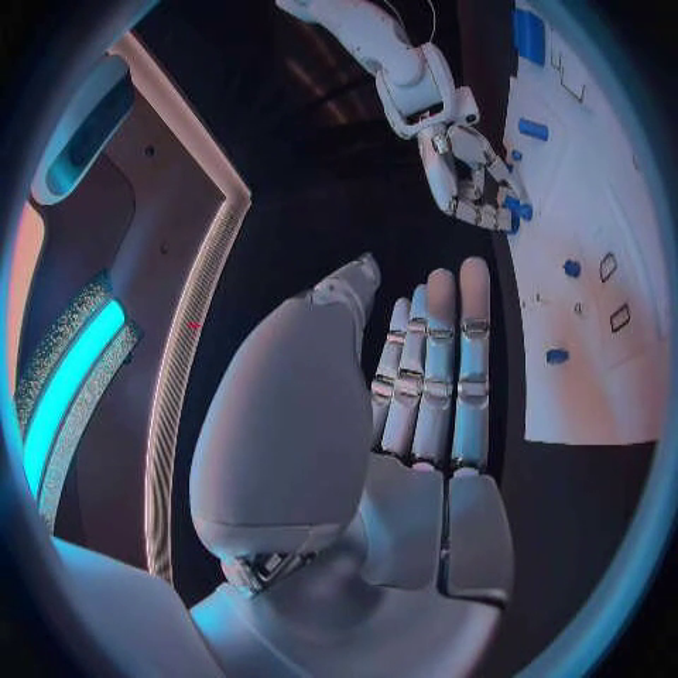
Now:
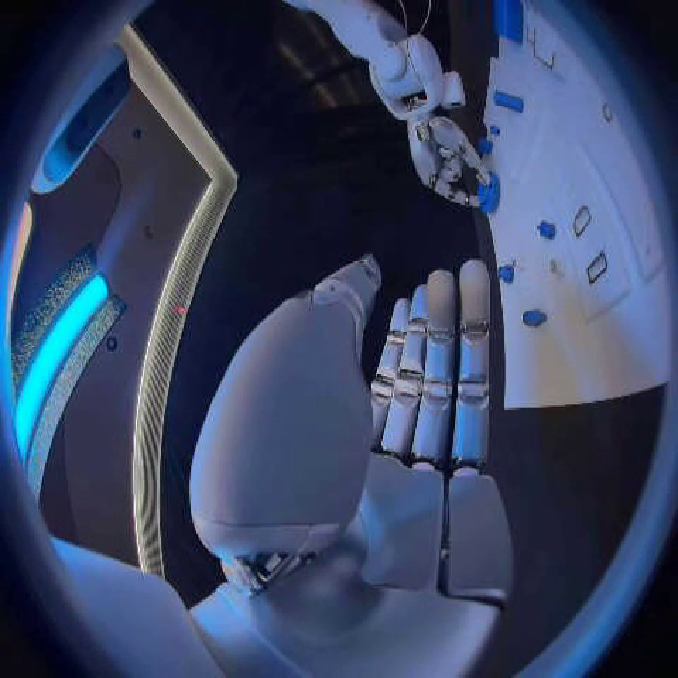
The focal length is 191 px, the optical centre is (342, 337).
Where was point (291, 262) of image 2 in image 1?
[306, 281]
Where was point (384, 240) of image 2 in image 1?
[400, 260]
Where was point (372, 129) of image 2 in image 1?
[383, 145]
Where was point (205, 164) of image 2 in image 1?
[218, 181]
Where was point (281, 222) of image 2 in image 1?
[295, 241]
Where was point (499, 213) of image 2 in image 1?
[521, 242]
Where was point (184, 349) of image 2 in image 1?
[198, 365]
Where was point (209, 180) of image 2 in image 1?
[223, 197]
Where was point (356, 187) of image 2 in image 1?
[370, 205]
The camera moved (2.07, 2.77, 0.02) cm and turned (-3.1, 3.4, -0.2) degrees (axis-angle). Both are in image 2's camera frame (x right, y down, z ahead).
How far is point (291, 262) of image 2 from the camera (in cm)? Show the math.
Same point in image 1: (306, 281)
Lens distortion: too large to triangulate
Depth: about 91.2 cm
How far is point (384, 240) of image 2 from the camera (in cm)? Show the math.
Same point in image 1: (400, 260)
Lens distortion: too large to triangulate
Depth: about 77.6 cm
